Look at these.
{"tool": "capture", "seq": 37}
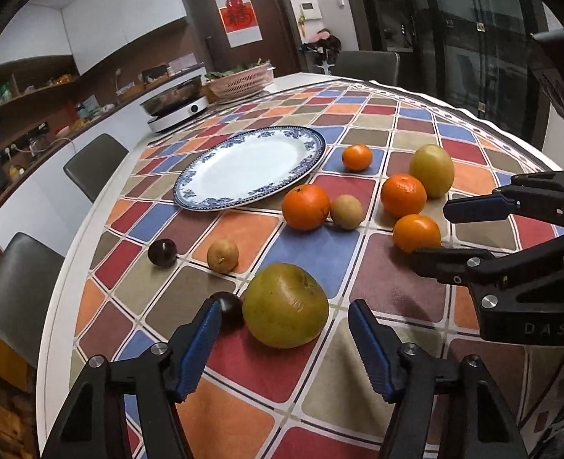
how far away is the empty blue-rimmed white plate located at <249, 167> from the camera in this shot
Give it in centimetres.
31.5

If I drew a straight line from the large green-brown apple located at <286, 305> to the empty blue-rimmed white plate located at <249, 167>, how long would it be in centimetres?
24.4

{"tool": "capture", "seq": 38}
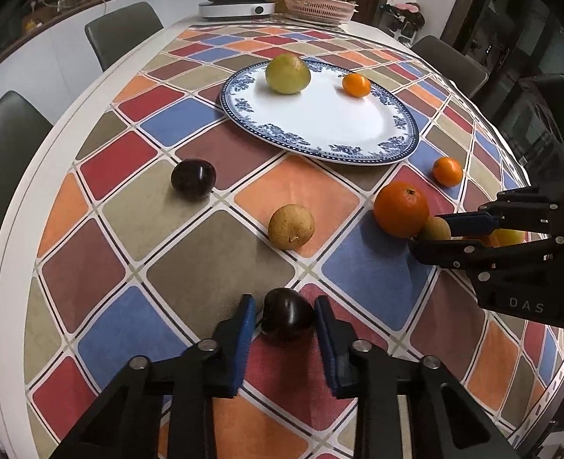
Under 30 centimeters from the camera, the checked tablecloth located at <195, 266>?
yes

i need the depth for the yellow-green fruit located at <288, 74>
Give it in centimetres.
20.4

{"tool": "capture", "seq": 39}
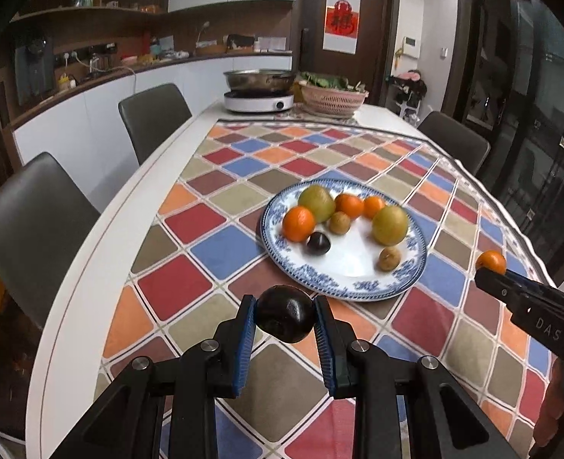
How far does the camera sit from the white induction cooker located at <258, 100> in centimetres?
66.2

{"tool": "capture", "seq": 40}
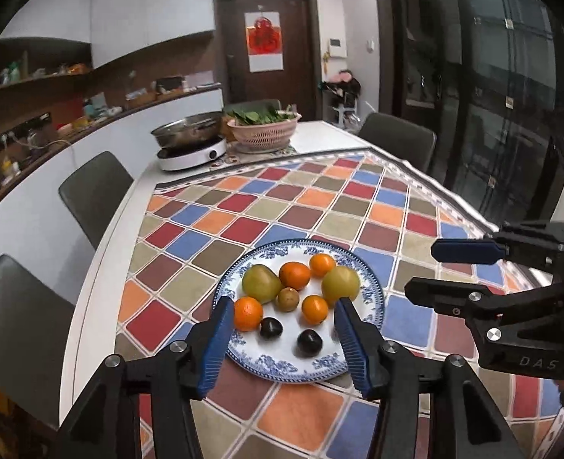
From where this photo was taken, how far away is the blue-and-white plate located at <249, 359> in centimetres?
22.1

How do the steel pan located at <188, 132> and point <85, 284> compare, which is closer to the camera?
point <85, 284>

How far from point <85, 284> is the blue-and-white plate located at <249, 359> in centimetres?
37.0

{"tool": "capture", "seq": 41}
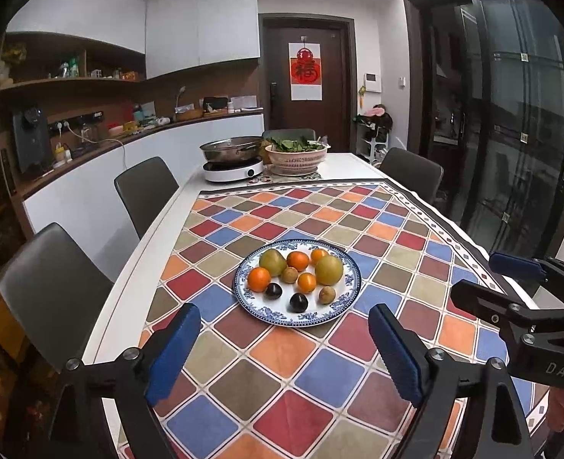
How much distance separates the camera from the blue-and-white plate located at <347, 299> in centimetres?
34.3

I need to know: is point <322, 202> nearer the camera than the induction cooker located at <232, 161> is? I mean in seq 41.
yes

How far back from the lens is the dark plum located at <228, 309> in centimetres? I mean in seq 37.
14.3

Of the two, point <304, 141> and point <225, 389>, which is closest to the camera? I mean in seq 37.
point <225, 389>

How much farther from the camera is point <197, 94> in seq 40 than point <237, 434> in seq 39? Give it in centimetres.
140.4

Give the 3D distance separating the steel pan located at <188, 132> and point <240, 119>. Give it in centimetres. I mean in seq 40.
22.8

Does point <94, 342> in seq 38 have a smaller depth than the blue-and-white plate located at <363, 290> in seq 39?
yes

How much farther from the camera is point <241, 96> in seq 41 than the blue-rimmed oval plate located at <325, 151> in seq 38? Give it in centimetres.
177.4

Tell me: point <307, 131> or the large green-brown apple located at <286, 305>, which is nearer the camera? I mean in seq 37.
large green-brown apple located at <286, 305>

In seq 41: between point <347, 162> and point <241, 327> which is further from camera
point <347, 162>

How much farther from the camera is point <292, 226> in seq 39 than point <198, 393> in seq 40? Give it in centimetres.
20.0

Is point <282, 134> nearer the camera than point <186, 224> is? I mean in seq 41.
no

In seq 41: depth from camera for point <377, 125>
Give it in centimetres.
195.7

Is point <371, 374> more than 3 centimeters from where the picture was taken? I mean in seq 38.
yes

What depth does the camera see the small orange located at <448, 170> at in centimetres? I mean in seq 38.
17.8

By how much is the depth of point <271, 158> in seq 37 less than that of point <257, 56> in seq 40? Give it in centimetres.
150.3

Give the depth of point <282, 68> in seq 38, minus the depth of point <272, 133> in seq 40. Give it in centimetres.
-48.3

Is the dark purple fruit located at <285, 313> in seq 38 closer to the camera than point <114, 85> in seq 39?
yes

